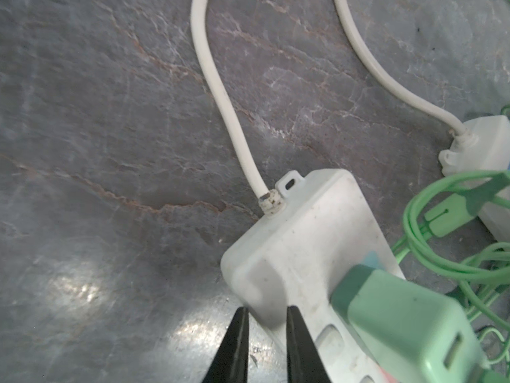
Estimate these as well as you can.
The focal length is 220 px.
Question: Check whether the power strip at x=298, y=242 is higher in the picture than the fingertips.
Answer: Yes.

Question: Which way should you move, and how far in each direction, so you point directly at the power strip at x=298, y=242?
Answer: 0.016 metres to the right and 0.024 metres up, roughly.

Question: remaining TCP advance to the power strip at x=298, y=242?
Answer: Around 0.019 metres to go.

